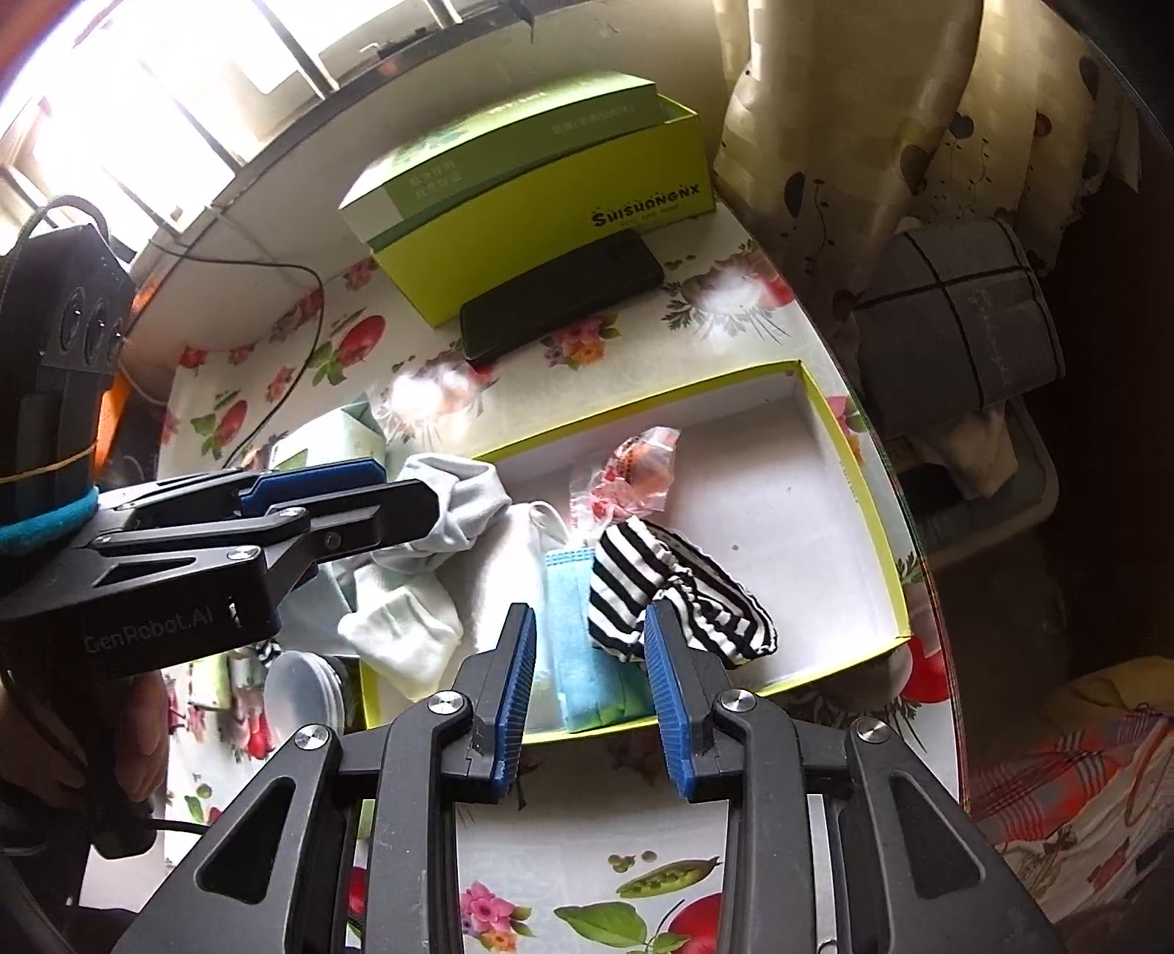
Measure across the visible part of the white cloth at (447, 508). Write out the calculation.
True size: about 6.7 cm
Edge pixels: (427, 571), (464, 458)
Apparent size = sqrt((464 - 427)^2 + (571 - 458)^2) = 119 px
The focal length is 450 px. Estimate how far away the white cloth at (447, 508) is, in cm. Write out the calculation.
Distance from the camera = focal length * true size / apparent size = 450 * 6.7 / 119 = 25.3 cm
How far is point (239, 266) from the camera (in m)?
0.395
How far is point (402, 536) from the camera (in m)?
0.131
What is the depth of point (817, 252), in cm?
34.5
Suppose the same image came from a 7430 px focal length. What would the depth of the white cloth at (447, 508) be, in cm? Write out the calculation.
Distance from the camera = focal length * true size / apparent size = 7430 * 6.7 / 119 = 418.3 cm
